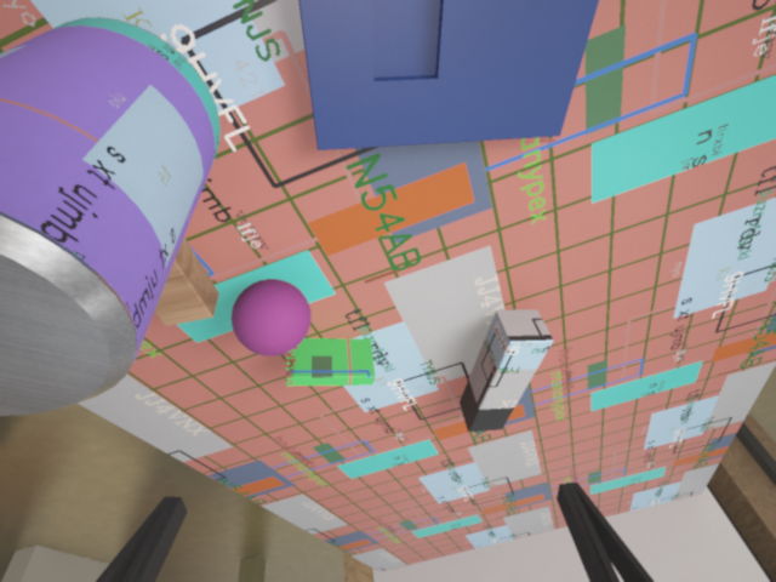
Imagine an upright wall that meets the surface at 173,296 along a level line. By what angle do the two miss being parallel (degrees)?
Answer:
90
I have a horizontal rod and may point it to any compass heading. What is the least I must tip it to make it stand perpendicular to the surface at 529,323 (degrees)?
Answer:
0
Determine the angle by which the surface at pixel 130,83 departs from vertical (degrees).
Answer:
0
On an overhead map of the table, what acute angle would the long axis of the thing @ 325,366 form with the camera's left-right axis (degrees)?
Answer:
10
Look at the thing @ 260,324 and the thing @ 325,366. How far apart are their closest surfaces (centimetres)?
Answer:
2.1
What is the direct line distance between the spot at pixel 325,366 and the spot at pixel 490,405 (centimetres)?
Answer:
13.3
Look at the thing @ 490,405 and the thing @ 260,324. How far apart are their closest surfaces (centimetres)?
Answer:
12.5
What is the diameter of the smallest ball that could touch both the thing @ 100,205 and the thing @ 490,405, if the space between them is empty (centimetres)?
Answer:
19.4
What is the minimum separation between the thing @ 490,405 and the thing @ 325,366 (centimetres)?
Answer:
8.4
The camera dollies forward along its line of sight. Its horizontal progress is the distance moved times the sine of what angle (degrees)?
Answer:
44
